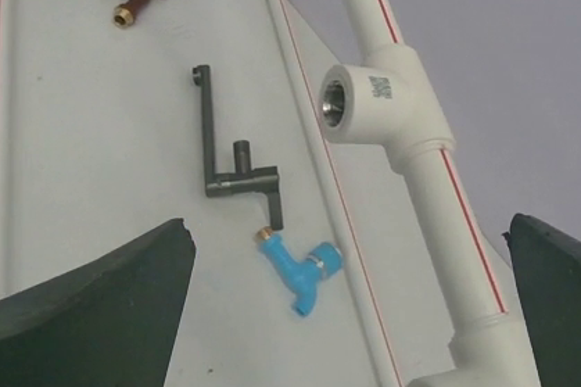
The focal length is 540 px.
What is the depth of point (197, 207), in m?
0.621
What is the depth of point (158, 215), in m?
0.592
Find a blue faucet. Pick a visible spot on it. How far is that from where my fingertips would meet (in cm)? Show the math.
Where the fingertips would meet: pixel (351, 231), depth ≈ 14.9 cm
Blue faucet: pixel (301, 276), depth ≈ 61.3 cm
Ahead = object depth - fingertip depth = 61.3 - 14.9 = 46.4 cm
Right of the fingertips ≈ -6.1 cm
Down from the fingertips ≈ 10.6 cm
Distance = √(ahead² + right² + down²) = √(46.4² + (-6.1)² + 10.6²) = 48.0 cm
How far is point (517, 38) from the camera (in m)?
0.696
